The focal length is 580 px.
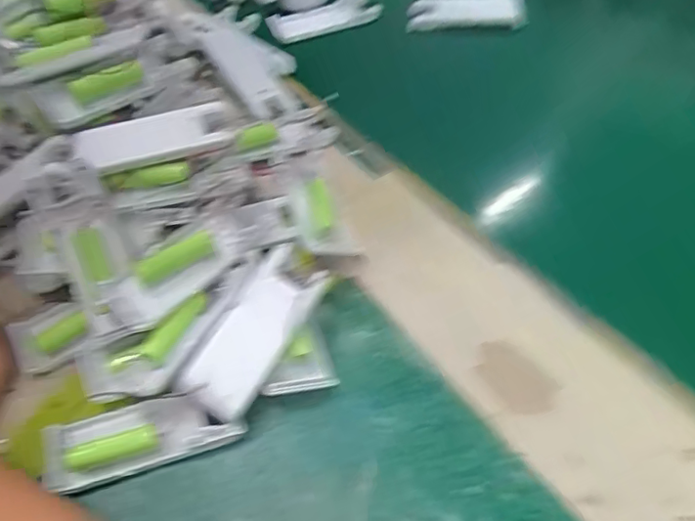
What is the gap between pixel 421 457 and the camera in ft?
1.026

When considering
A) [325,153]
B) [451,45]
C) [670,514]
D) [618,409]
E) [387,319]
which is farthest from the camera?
[451,45]

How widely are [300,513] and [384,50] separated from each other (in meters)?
0.476

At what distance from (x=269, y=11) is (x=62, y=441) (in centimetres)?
47.1

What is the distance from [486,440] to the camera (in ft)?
1.039

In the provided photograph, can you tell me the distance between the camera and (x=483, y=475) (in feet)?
1.004

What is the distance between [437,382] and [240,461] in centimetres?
12.0

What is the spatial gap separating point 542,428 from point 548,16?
66.9cm

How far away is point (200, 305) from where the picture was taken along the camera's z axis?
327 millimetres

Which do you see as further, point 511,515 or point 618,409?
point 618,409

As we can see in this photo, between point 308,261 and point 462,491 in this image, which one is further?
point 308,261

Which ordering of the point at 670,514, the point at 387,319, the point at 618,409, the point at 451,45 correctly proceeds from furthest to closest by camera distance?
the point at 451,45, the point at 387,319, the point at 618,409, the point at 670,514

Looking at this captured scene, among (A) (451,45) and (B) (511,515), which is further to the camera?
(A) (451,45)

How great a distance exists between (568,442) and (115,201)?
292 millimetres

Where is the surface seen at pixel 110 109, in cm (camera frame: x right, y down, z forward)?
(-15.8, -10.1, 37.6)

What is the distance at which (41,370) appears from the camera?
35.6cm

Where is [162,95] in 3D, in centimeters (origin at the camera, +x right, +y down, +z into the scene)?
(-13.2, -11.8, 40.5)

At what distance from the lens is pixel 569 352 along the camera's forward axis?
0.344 meters

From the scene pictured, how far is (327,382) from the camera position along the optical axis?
0.328 m

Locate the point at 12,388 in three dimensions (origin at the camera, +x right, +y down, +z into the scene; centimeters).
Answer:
(-21.1, 8.0, 35.0)

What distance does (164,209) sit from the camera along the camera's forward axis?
352mm

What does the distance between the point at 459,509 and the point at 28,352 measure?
277 mm

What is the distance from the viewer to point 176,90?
408 millimetres
